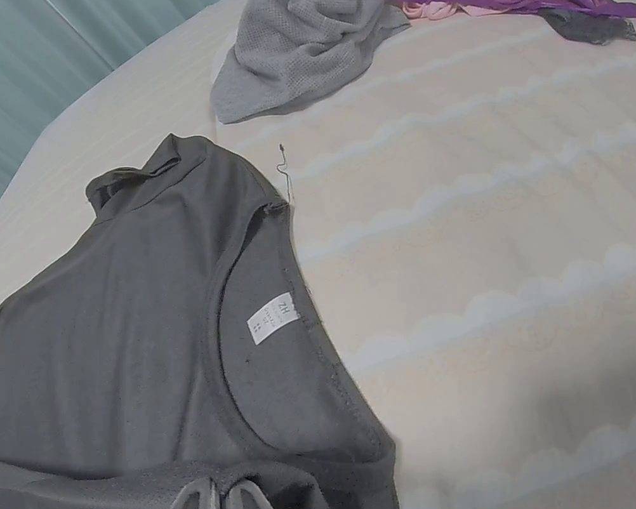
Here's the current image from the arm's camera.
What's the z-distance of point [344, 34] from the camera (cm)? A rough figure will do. 31
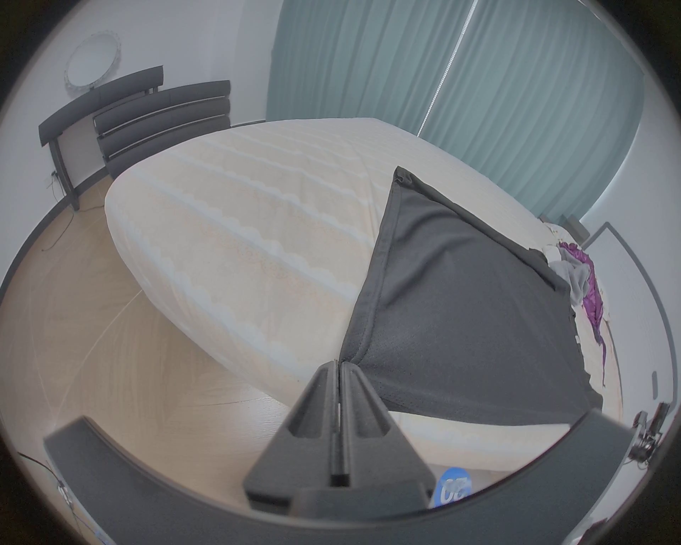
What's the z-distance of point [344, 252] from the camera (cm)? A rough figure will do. 19
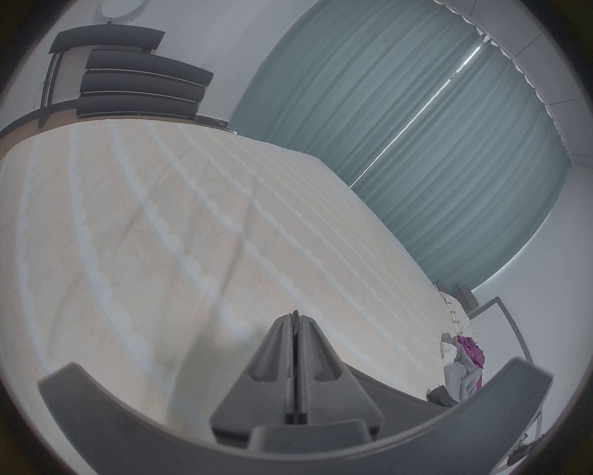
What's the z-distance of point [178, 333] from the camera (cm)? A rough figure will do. 9
